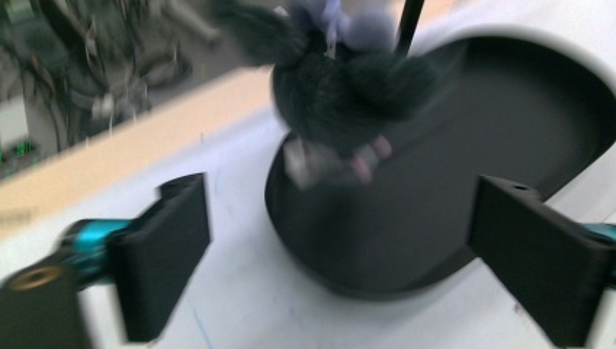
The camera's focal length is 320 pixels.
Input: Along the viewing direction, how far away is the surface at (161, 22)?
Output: About 155.8 centimeters from the camera.
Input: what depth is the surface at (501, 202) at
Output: I'd say 8.2 centimeters.
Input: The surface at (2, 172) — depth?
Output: The surface at (2, 172) sits about 104.0 centimeters away.
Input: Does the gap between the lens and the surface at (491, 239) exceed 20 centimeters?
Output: no
